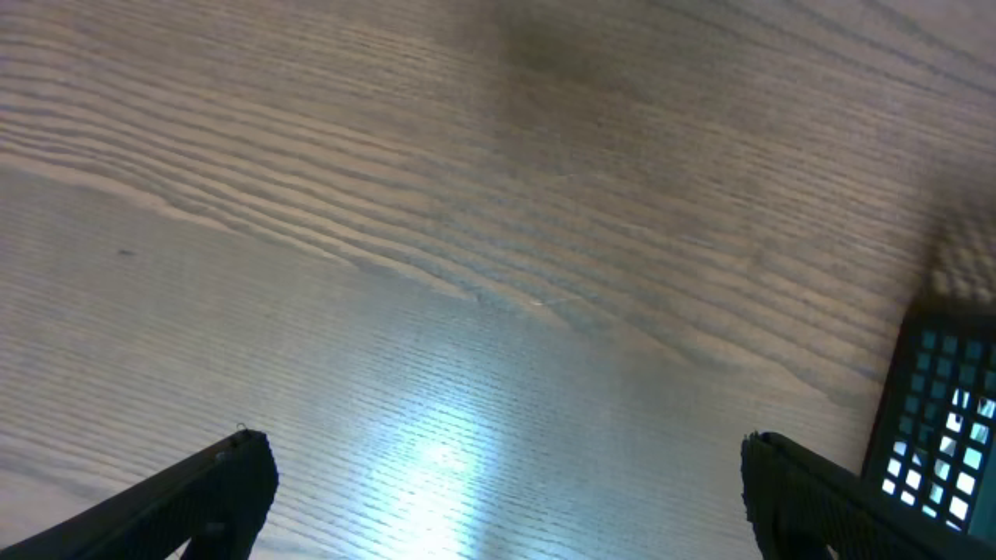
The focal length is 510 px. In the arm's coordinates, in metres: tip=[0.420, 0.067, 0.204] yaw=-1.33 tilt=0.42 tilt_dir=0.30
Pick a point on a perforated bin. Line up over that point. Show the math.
Perforated bin: pixel (942, 428)
Spot straight below the gripper: (508, 324)
Error right in the picture ≈ 0.234 m
Error up in the picture ≈ -0.048 m
Picture right, in the arm's axes = (cos(yaw), sin(yaw)) = (cos(-1.33), sin(-1.33)) = (0.238, -0.971)
Picture up, in the arm's axes = (-sin(yaw), cos(yaw)) = (0.971, 0.238)
Move = error right × picture right + error up × picture up = 0.234 × (0.238, -0.971) + (-0.048) × (0.971, 0.238) = (0.009, -0.239) m
Target = tip + move = (0.420, 0.067) + (0.009, -0.239) = (0.429, -0.172) m
Distance to move = √(0.009² + (-0.239)²) = 0.239 m
Already lined up (within 0.02 m)? 0.239 ≥ 0.02, so no
